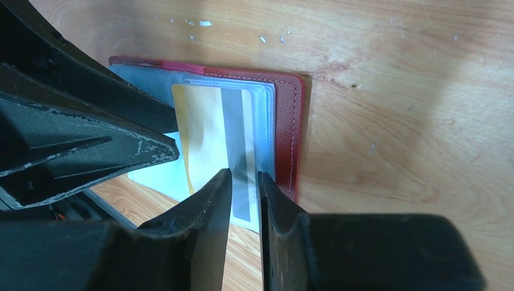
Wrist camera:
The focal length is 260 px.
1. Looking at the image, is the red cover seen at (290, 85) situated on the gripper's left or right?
Right, no doubt.
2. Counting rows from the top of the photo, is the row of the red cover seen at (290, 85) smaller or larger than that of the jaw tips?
The row number is smaller for the red cover seen at (290, 85).
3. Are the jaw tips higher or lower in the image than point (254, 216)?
The jaw tips are higher in the image.
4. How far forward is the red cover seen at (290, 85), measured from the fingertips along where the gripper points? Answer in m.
About 0.019 m.
